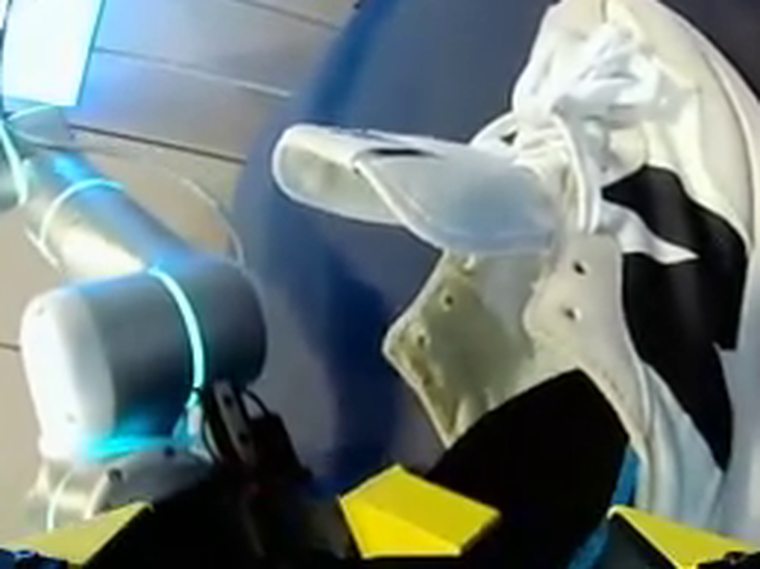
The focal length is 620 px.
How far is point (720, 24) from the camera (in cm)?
23.1
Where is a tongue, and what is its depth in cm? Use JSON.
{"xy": [462, 197], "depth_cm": 15.4}
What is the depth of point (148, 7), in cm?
225.8
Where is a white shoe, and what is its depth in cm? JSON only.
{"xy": [617, 218], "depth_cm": 17.8}
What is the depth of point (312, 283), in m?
0.655
